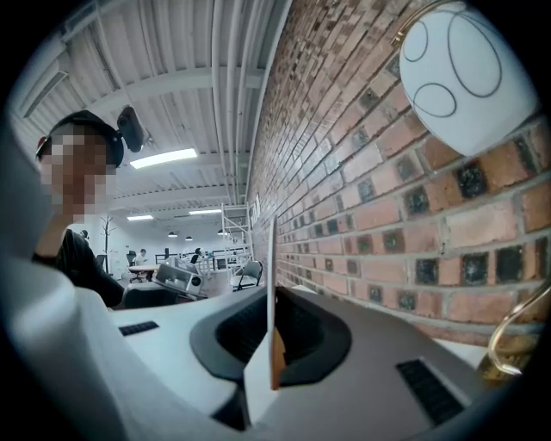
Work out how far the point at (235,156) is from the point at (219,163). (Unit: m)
0.57
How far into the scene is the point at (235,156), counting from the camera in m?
2.20
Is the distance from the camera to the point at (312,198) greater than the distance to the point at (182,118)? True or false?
False.
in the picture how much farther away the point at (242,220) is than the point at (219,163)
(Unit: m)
0.87
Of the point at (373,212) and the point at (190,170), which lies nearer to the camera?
point at (373,212)
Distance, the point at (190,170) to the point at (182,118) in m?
1.57
